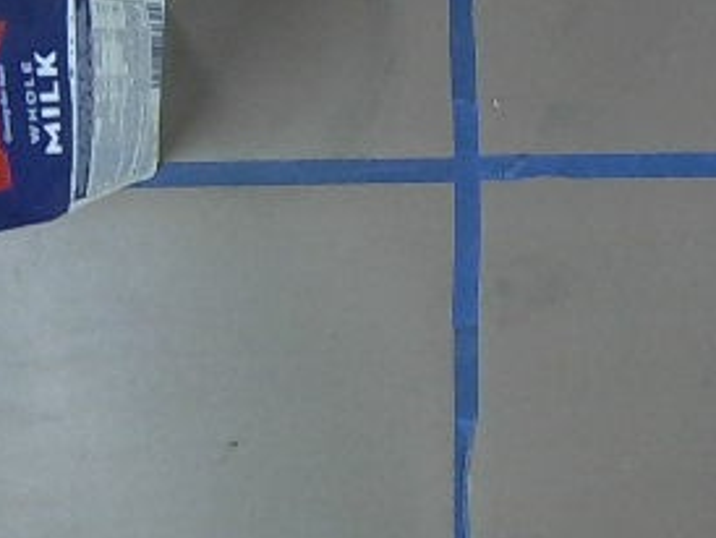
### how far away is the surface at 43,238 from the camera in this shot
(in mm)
488

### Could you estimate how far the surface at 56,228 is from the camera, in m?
0.487

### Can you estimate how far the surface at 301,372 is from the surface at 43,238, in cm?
11.3

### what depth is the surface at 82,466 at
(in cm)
50.6

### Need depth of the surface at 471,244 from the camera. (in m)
0.479

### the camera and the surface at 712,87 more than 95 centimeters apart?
no

